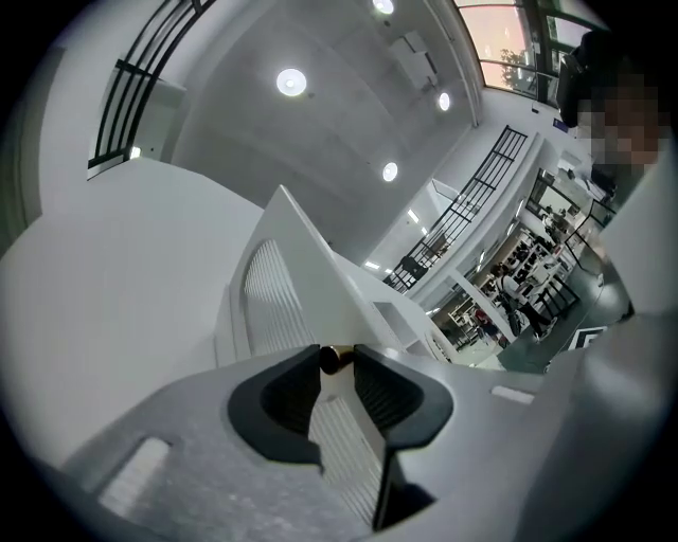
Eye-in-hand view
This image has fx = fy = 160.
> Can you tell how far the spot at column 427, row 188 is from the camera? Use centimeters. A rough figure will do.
Approximately 554 centimeters
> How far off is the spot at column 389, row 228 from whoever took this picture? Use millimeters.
Approximately 6077 millimeters
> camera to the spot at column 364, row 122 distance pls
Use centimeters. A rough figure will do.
Approximately 372 centimeters
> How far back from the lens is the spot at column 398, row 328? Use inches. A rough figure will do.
Approximately 39 inches
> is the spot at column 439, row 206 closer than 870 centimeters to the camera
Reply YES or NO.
YES
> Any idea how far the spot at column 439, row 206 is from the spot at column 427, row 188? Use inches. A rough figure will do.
Approximately 52 inches
